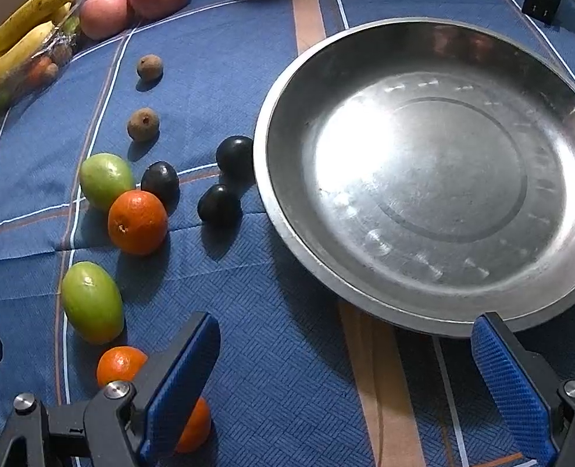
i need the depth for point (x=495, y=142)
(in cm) 20.9 centimetres
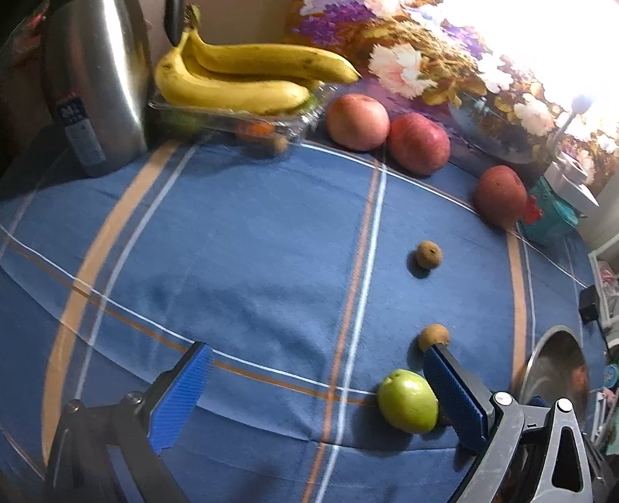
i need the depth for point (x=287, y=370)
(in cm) 16.0 centimetres
